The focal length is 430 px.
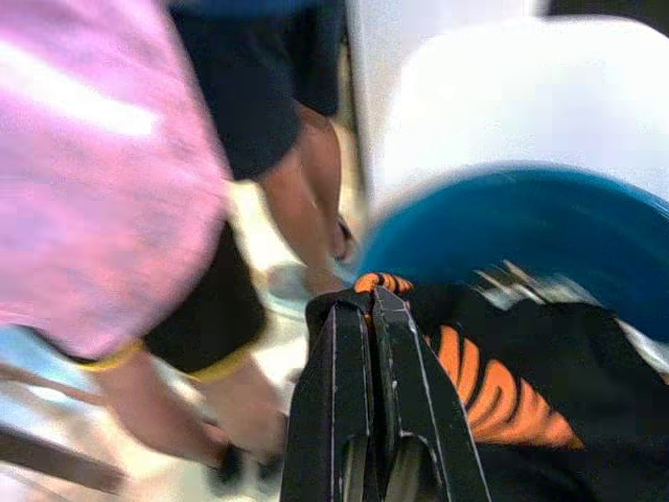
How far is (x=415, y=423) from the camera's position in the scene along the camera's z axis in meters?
0.066

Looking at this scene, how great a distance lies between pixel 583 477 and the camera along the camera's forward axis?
9.31 inches

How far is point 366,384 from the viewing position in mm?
72

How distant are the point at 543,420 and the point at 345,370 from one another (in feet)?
0.748

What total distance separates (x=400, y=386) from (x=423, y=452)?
1.1 centimetres

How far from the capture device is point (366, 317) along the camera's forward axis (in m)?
0.091

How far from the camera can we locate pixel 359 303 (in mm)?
95

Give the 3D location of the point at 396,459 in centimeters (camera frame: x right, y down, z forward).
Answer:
(0.9, 3.2, 6.5)

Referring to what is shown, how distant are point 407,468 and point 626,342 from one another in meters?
0.365

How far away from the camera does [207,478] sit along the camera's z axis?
2.722 feet

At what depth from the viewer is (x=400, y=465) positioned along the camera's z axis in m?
0.065

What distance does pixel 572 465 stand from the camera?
0.785 feet

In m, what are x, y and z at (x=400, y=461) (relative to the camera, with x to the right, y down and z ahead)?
(0.010, 0.033, 0.065)

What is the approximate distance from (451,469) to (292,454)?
2.4 centimetres

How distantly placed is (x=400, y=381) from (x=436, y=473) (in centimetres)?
1.5

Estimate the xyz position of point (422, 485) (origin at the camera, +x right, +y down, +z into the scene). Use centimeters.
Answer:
(1.3, 3.6, 6.4)

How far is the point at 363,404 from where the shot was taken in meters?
0.068
